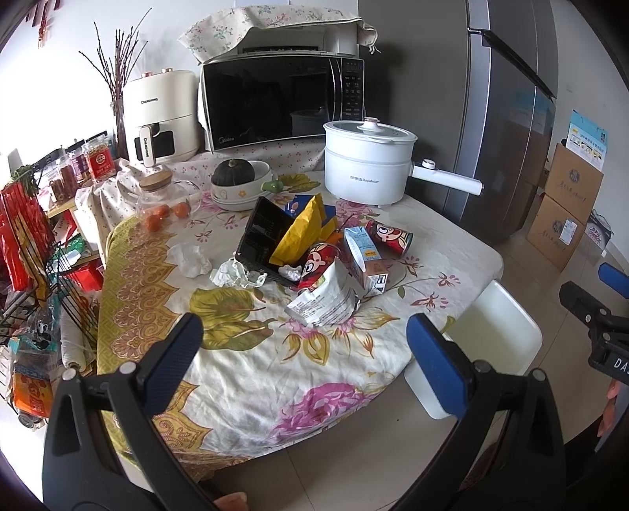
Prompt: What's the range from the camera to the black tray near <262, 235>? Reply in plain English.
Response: The black tray near <262, 235> has a depth from the camera of 35.0 cm.

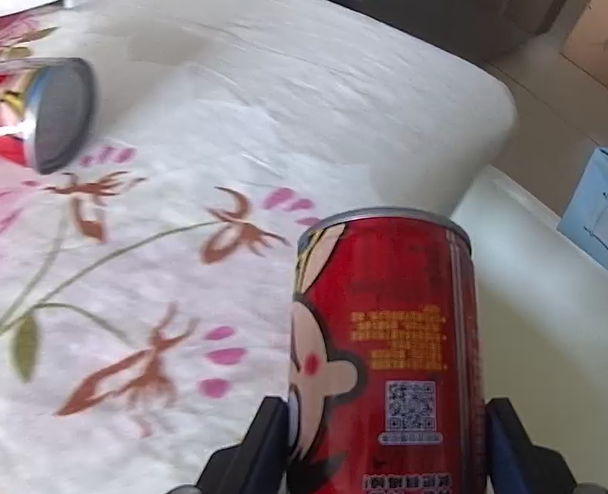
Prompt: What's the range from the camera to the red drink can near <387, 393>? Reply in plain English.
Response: The red drink can near <387, 393> has a depth from the camera of 9.0 cm.

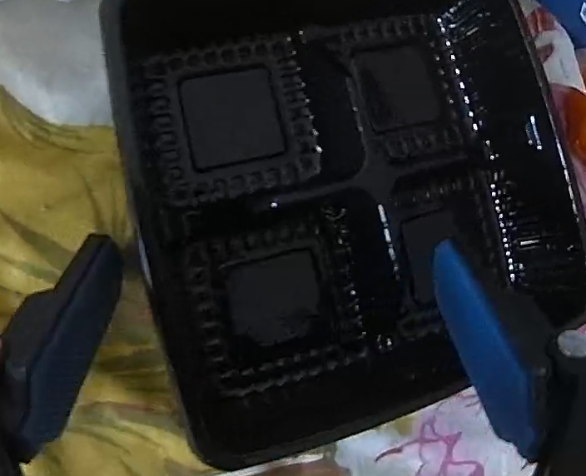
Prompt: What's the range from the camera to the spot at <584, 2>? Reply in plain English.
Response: The spot at <584, 2> has a depth from the camera of 18.8 cm.

